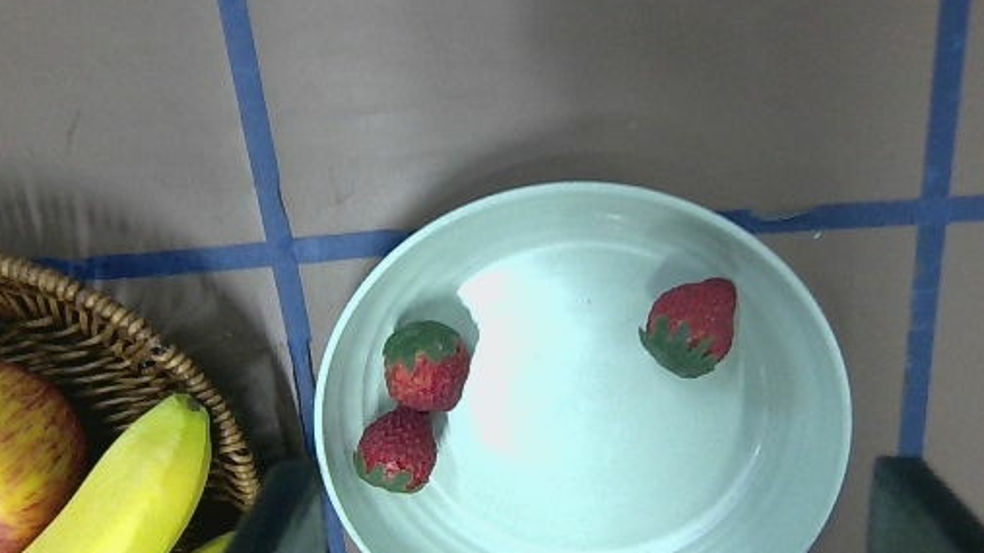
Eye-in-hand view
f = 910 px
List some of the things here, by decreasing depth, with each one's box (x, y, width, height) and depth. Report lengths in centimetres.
1. red strawberry: [353, 406, 84, 87], 33.4 cm
2. red strawberry: [382, 320, 90, 91], 32.3 cm
3. red strawberry: [640, 277, 98, 101], 30.8 cm

